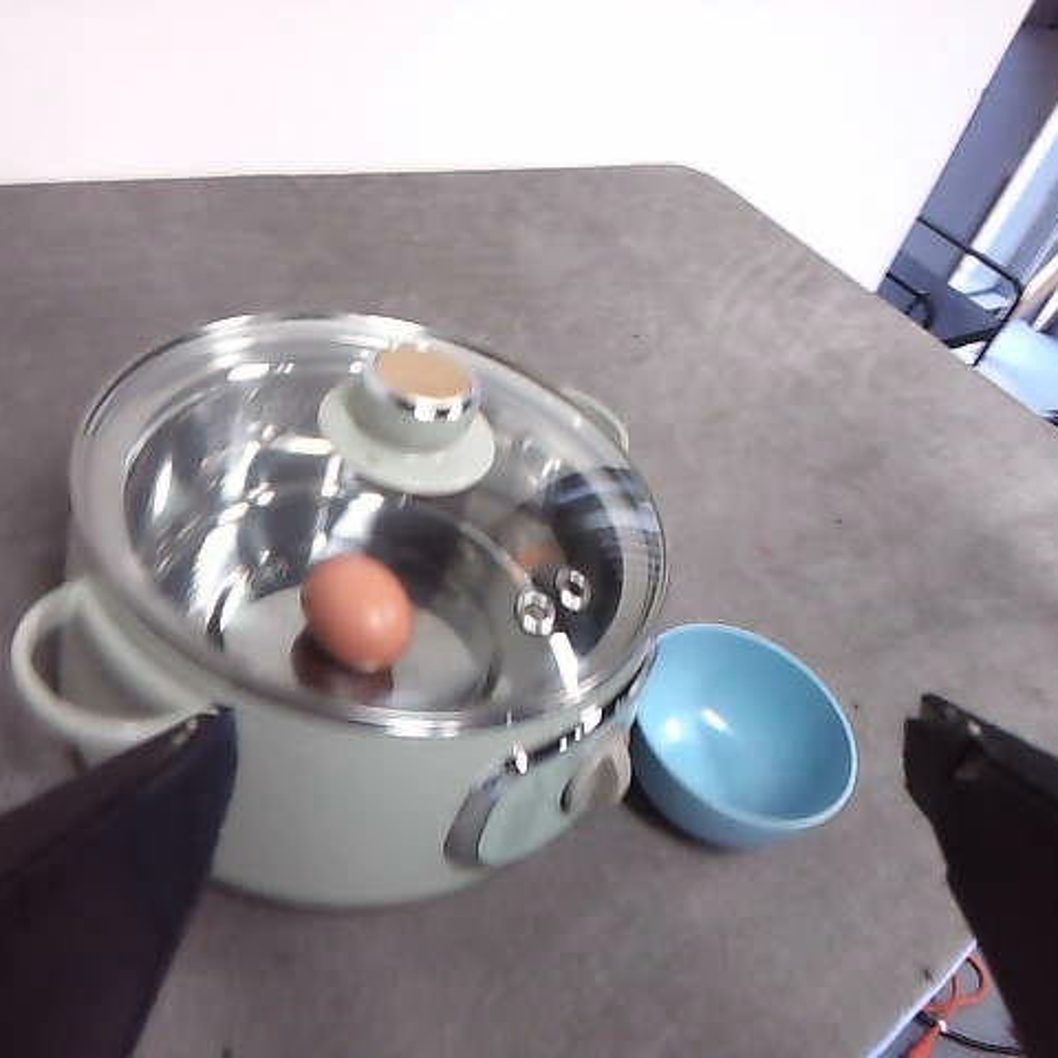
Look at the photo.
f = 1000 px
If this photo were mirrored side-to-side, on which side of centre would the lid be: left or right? Right
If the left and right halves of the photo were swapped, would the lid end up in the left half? No
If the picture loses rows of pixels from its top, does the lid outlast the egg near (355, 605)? No
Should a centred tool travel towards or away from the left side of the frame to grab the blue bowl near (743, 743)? Away from
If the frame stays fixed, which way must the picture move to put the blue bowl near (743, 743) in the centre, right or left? Left
